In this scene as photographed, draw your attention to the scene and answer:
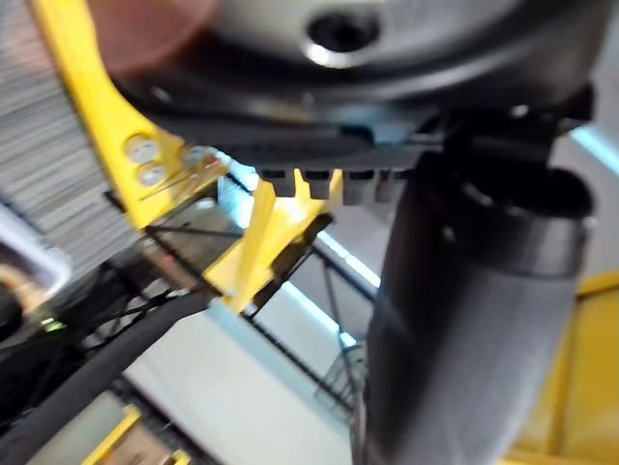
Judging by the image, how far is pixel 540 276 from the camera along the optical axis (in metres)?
0.044

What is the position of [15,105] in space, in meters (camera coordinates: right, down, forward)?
(-0.803, -0.378, 0.729)

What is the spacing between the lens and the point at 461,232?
0.046 m

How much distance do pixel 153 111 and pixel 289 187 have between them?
61 millimetres

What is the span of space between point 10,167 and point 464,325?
4.088 feet

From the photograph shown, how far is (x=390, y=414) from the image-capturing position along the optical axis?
6.1cm

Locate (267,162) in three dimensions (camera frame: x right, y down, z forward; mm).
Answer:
(-13, -20, 66)

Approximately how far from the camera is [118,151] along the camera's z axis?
0.818 meters

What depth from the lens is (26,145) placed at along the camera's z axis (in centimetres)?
82.4

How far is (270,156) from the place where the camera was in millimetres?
62

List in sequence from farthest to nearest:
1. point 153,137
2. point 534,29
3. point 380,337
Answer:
point 153,137
point 380,337
point 534,29

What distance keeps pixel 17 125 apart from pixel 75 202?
1.402 feet

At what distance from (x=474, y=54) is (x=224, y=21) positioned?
0.119ft

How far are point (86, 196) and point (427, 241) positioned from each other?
1492 mm

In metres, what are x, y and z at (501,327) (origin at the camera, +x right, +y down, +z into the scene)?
(0.029, 0.013, 0.047)

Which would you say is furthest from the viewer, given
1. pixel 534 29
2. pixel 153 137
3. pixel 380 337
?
pixel 153 137

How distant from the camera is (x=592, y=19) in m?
0.038

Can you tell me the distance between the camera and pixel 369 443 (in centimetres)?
7.0

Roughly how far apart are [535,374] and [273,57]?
0.067 meters

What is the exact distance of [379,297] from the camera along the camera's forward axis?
0.217 feet

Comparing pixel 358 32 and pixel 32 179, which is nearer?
pixel 358 32

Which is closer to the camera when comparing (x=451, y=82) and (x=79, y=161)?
(x=451, y=82)

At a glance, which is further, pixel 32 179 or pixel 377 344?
pixel 32 179
